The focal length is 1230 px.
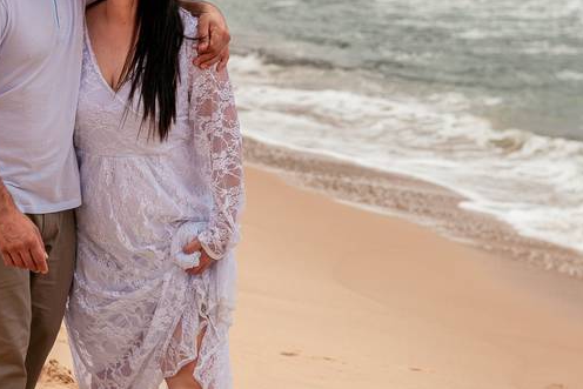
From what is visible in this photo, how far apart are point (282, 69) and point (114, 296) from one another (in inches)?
519

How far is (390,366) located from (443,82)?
10930 millimetres

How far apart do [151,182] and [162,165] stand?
0.06 meters

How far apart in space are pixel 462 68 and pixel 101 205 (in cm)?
1465

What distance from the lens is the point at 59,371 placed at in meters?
4.37

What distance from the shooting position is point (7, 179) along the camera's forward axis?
121 inches

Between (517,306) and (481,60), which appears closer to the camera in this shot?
(517,306)

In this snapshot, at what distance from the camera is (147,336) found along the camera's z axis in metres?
3.31

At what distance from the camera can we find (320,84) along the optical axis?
1533 centimetres

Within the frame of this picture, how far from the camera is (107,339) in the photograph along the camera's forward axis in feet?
11.0

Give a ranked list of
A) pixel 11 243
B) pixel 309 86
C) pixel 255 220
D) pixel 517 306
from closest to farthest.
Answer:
pixel 11 243
pixel 517 306
pixel 255 220
pixel 309 86

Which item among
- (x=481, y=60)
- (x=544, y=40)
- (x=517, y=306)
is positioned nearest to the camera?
(x=517, y=306)

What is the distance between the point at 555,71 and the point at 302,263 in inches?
448

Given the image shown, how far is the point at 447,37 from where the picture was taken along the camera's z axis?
73.9ft

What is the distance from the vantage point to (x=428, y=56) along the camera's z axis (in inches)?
746

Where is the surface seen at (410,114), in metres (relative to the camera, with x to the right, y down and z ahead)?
(1.25, -0.84, 12.85)

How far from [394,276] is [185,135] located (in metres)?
3.68

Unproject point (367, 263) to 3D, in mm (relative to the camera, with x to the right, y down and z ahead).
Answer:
(436, 398, 7069)

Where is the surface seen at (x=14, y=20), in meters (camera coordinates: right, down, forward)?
(-0.67, -0.42, 2.98)

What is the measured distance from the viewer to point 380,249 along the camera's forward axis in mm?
7380

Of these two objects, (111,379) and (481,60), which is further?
(481,60)

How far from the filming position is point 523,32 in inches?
932

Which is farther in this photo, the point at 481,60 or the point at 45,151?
the point at 481,60
